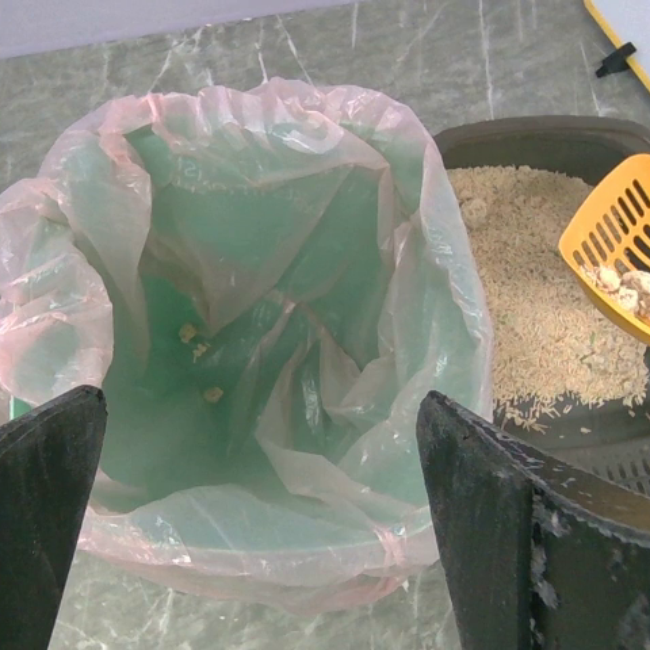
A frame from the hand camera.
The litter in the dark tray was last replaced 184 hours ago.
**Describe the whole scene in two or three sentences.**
A green bin lined with a translucent pinkish bag stands on a grey marbled floor, with a few small pale clumps inside. To its right is a dark tray of pale, grainy litter, with a slotted scoop holding some clumps above it. Two dark gripper jaws reach in from the bottom of the view.

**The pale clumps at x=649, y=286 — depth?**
33.8 cm.

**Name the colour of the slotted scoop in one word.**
Yellow

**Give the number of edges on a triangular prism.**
Nine edges

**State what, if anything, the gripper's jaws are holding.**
The jaws are open and hold nothing.

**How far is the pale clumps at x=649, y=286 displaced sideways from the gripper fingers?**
21.9 cm right.

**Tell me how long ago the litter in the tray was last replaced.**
184 hours ago

